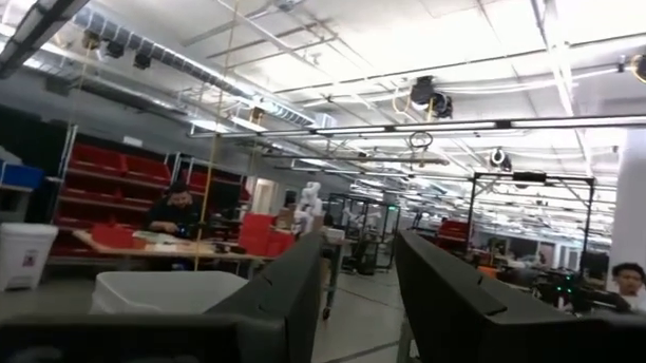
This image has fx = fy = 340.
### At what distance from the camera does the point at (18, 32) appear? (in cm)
The point at (18, 32) sits about 273.0 centimeters away.

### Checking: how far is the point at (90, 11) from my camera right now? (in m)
Depth: 2.994 meters.

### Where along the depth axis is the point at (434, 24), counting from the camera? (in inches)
111.6 inches.

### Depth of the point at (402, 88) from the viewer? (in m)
Roughly 4.026 meters.

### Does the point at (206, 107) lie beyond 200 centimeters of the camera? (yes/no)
Yes

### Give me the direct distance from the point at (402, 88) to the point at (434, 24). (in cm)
It comes to 120.8 centimeters.

